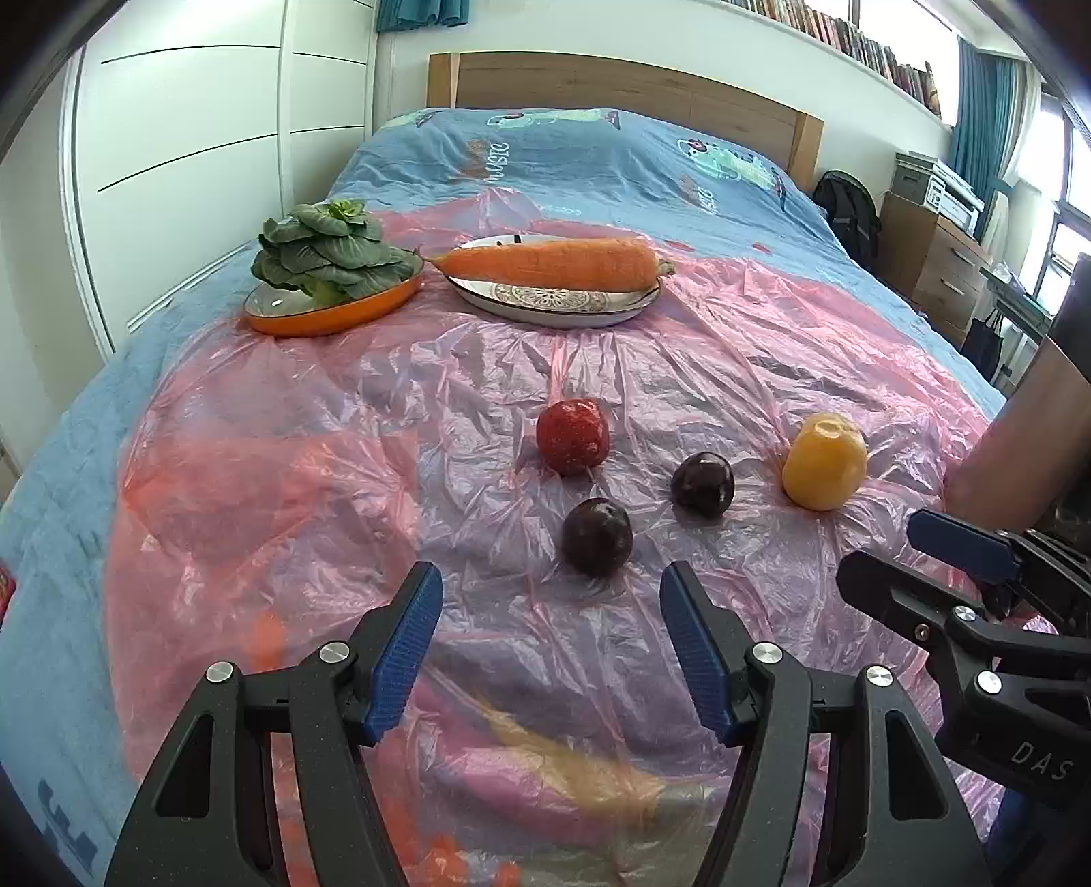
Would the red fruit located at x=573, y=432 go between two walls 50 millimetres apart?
yes
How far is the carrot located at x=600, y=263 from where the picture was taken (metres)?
Looks like 0.311 metres.
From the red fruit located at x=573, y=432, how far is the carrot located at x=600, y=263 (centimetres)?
Around 19.8 centimetres.
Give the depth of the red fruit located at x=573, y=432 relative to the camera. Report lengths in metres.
0.182 metres from the camera.
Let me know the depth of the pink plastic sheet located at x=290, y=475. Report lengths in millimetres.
It's about 156 millimetres away.
